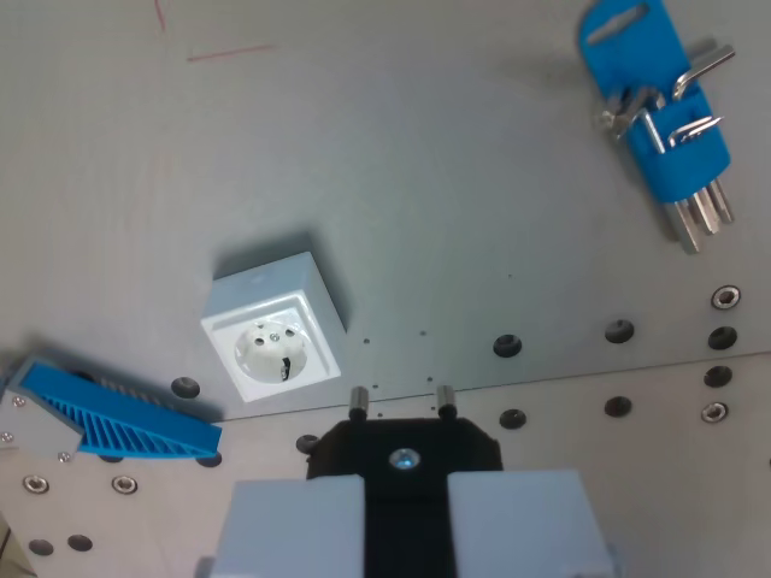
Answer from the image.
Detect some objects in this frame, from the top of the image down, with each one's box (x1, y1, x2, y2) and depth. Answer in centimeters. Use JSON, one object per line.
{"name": "blue hex key set", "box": [579, 0, 735, 254], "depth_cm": 34.8}
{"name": "white power socket", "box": [201, 253, 345, 402], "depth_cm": 39.3}

